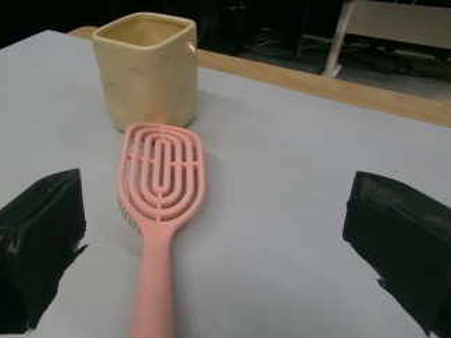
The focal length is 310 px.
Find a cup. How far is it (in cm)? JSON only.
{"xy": [148, 69], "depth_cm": 27.2}
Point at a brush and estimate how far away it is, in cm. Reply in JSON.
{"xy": [162, 175], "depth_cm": 26.3}
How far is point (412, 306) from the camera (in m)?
0.069
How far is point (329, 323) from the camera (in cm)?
19.8
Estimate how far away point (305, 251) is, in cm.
23.6
